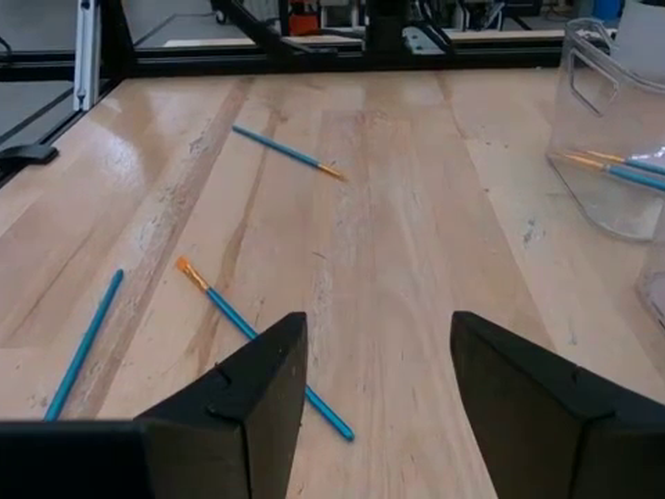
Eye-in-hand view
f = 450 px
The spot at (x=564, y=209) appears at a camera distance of 33.9 cm.
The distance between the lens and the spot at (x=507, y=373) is 7.7 cm.
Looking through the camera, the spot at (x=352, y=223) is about 33.7 cm away.
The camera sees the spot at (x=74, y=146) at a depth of 46.2 cm.
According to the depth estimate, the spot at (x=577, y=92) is 33.0 cm from the camera.
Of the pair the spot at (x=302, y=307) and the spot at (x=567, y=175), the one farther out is the spot at (x=567, y=175).
